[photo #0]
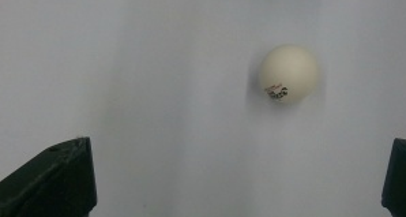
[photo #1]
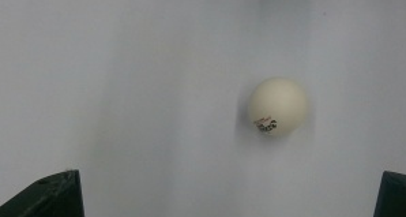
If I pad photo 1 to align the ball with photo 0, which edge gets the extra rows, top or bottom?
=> Bottom
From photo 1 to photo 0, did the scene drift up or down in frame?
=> Up
